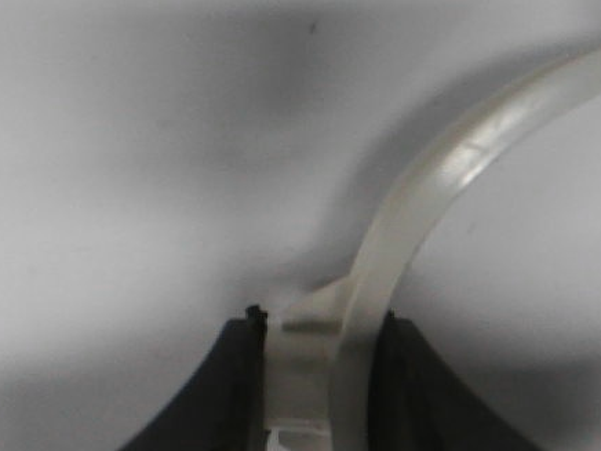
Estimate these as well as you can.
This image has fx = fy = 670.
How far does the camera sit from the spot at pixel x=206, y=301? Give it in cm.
13.8 cm
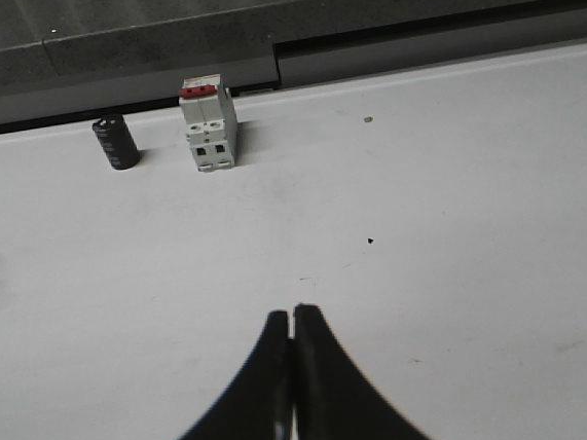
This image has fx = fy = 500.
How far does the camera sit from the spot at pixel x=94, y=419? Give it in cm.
29.8 cm
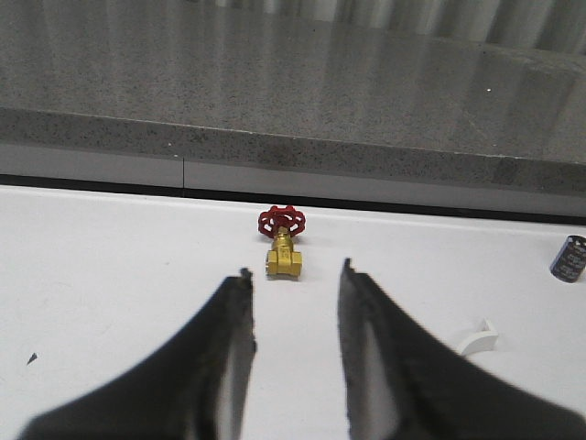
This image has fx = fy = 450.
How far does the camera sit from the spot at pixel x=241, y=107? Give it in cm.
55.1 cm
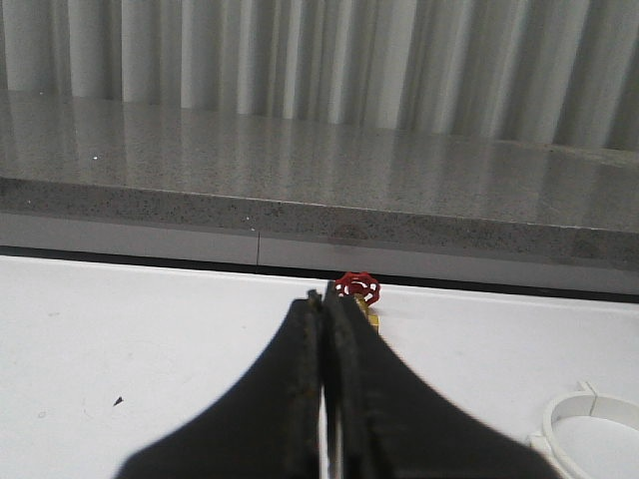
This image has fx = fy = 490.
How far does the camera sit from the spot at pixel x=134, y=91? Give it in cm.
114.4 cm
